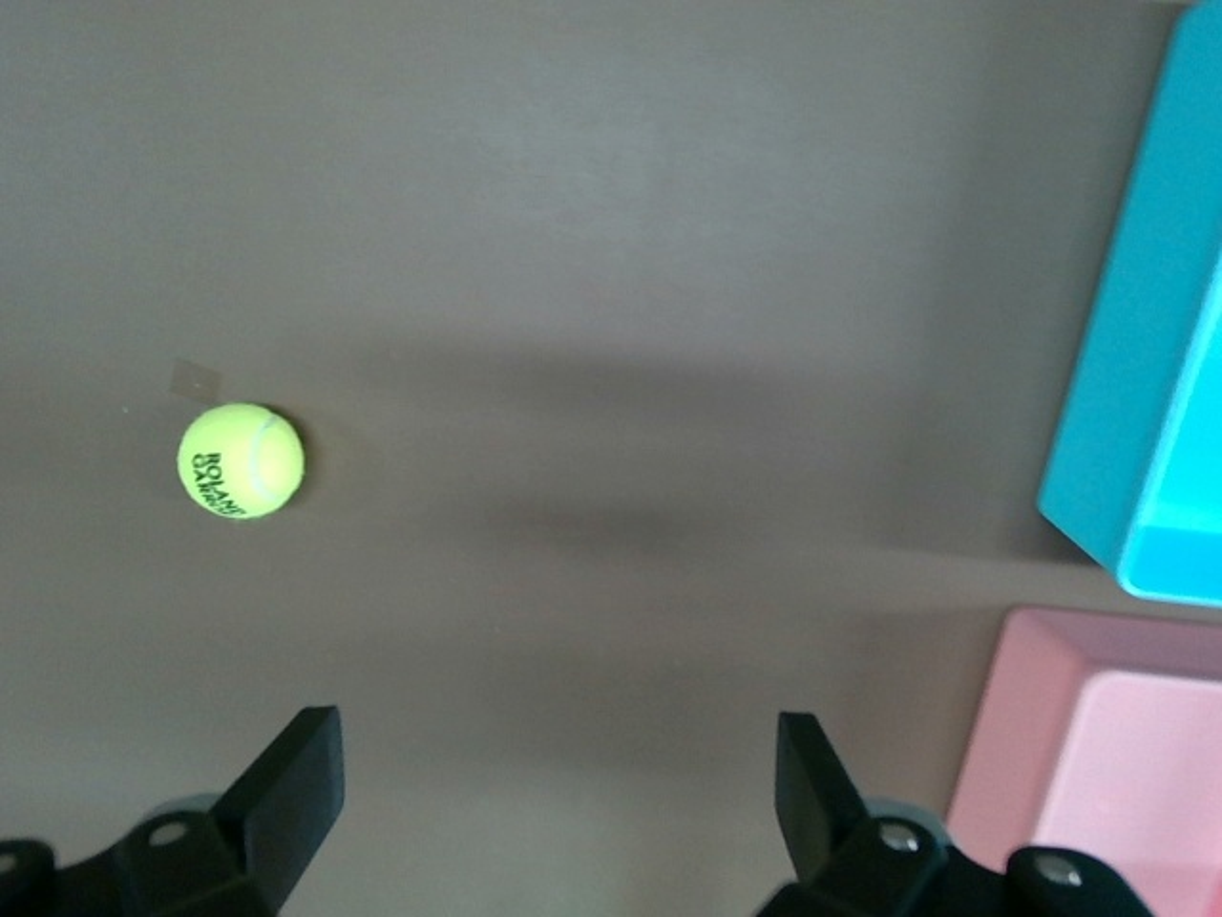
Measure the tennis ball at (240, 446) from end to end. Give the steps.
Real size ≈ 6.7 cm
Edge pixels: (240, 404), (240, 518)
Size in pixels = 518 - 404 = 114 px
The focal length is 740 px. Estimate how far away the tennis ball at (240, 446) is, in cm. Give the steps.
Distance from the camera = focal length * real size / size in pixels = 740 * 6.7 / 114 = 43.5 cm
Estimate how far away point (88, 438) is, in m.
0.472
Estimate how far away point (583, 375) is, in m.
0.462
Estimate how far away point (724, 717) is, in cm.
52.9
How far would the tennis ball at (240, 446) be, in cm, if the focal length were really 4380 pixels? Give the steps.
Distance from the camera = focal length * real size / size in pixels = 4380 * 6.7 / 114 = 257.4 cm
